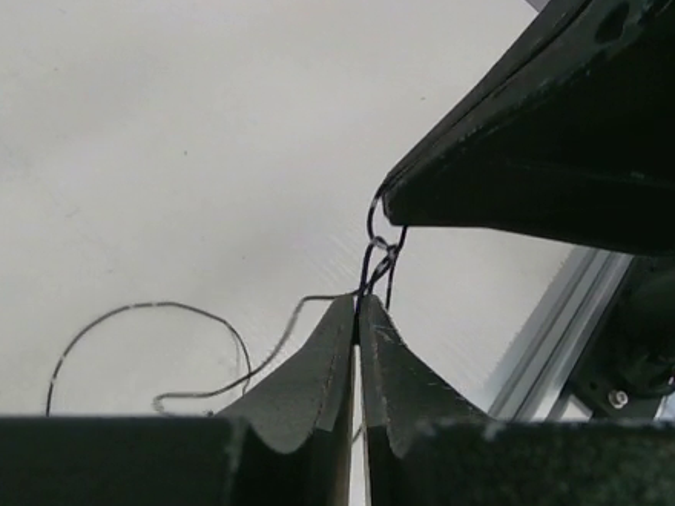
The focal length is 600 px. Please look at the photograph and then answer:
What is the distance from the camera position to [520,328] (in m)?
0.447

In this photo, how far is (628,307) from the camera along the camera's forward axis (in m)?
0.465

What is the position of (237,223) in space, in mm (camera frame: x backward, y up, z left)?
(-403, 20, 67)

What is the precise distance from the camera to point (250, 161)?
428 millimetres

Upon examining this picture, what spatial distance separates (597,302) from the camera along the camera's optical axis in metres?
0.481

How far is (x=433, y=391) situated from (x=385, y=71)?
0.461 meters

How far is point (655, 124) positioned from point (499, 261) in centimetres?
34.2

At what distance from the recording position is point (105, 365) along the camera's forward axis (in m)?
0.339

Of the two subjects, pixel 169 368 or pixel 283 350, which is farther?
pixel 283 350

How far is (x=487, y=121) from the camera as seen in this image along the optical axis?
14.9 centimetres

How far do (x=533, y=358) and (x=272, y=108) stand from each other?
26.9 cm

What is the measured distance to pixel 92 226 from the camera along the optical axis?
1.215ft

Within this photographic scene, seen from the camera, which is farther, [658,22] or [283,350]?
[283,350]

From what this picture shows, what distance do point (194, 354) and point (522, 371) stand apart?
0.231m

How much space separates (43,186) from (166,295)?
0.329 feet

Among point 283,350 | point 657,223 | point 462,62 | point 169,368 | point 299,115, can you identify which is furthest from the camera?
point 462,62

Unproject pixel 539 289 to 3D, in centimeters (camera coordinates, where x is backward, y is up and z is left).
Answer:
(-47.0, -2.8, -15.9)

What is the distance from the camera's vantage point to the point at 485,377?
1.375ft

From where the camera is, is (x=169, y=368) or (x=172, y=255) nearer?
(x=169, y=368)

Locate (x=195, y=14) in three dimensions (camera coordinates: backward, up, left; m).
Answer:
(-0.468, 0.186, 0.110)

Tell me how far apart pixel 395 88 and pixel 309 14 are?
0.318ft

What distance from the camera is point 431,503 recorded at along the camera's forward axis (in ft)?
0.104

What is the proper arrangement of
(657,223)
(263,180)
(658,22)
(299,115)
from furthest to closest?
(299,115) → (263,180) → (657,223) → (658,22)
